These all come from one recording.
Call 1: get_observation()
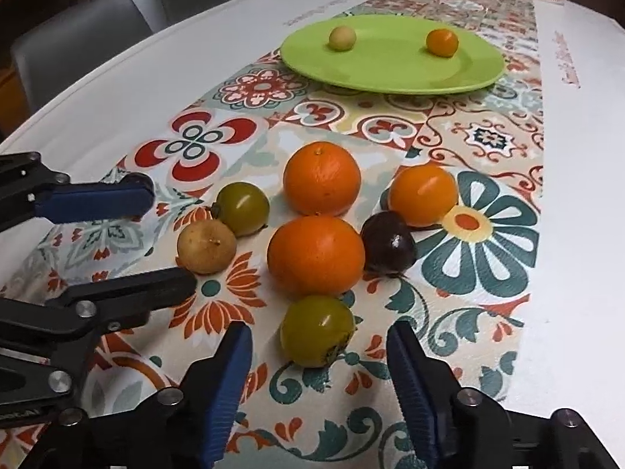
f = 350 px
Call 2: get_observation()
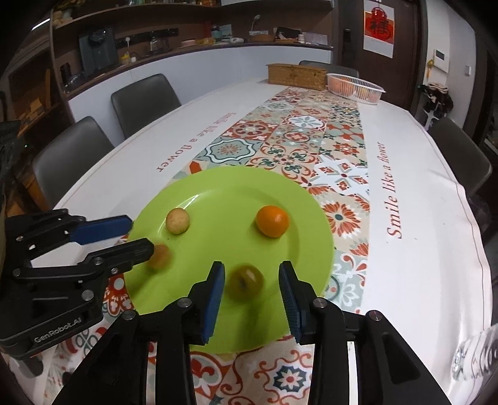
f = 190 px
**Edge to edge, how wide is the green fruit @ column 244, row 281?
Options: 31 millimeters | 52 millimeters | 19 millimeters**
31 millimeters

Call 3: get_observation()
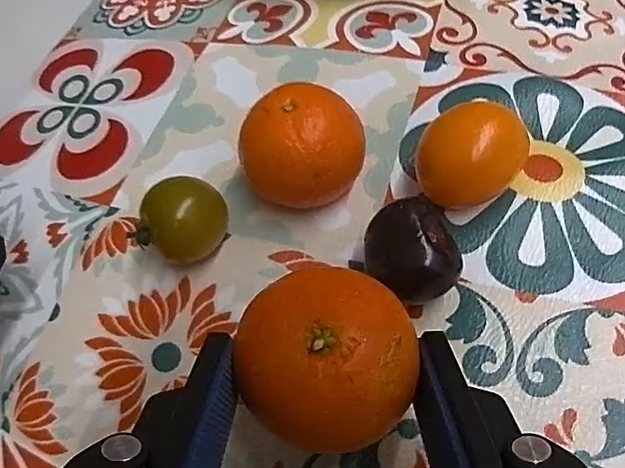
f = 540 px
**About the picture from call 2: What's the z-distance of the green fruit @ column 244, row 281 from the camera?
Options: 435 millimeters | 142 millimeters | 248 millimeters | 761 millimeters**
142 millimeters

